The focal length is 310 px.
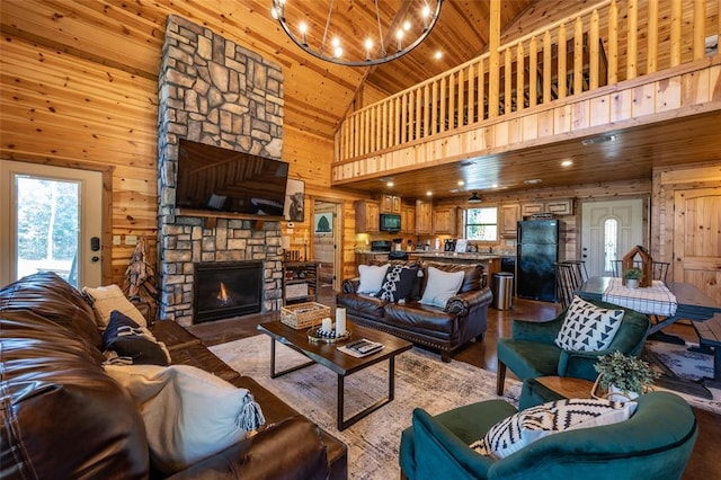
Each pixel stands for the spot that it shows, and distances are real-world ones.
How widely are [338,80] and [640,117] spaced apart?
4.56 metres

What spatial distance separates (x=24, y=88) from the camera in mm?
3465

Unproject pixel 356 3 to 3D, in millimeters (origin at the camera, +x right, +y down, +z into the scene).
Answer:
(-61, -3657, 4762)

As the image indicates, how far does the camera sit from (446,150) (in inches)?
182

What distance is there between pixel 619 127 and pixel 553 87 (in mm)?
2532

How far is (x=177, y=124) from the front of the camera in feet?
13.4

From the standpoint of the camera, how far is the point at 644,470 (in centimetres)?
69

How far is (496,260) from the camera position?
567cm

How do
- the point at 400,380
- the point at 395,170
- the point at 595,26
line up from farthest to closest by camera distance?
1. the point at 395,170
2. the point at 595,26
3. the point at 400,380

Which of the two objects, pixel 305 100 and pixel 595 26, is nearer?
pixel 595 26

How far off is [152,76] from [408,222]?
6219 millimetres

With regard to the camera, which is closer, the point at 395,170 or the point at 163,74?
the point at 163,74

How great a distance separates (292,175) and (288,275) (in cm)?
195

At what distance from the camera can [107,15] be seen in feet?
11.9

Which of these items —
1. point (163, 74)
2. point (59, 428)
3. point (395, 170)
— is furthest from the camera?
point (395, 170)

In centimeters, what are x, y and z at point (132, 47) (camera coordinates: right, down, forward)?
(-295, -248, 397)

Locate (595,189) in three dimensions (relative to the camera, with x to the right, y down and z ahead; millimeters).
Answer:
(4810, -1027, 6293)

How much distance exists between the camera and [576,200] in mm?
6504

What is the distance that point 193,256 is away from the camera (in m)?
4.30

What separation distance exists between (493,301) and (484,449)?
4836 mm

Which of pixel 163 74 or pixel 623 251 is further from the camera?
pixel 623 251

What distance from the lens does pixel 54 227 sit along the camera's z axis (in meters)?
3.69

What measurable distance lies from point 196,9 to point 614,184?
25.3 ft
